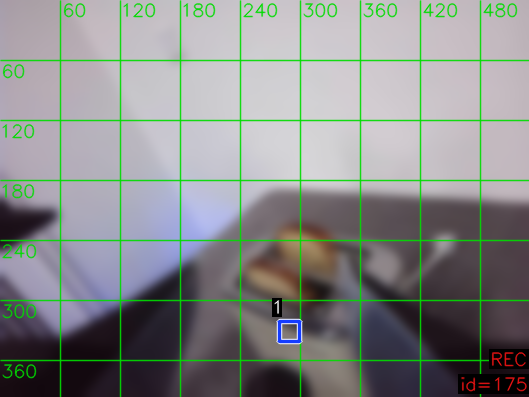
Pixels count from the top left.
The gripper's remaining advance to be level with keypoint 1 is 23.6 centimetres.
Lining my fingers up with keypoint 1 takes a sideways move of 2.2 centimetres to the right.
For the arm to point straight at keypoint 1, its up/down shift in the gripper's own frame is 23.4 centimetres down.
